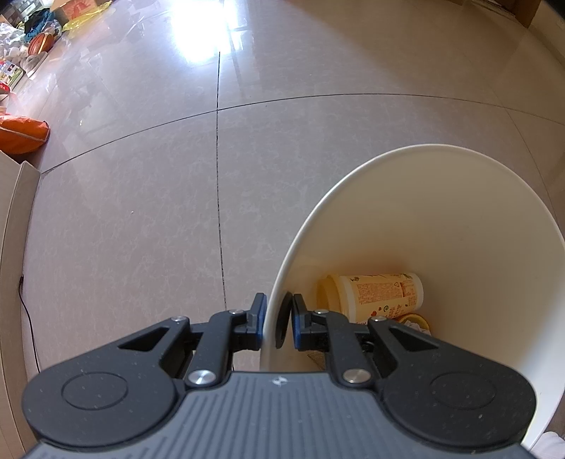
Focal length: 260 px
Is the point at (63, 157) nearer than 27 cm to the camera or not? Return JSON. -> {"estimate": false}
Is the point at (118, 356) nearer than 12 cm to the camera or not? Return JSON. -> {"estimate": true}
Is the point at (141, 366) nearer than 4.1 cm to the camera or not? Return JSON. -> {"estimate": false}
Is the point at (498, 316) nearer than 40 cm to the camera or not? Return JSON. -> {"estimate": true}
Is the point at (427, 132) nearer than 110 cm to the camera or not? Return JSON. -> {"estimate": true}
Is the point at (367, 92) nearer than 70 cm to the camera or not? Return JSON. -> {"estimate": true}
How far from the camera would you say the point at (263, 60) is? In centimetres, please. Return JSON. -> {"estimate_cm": 53.0}
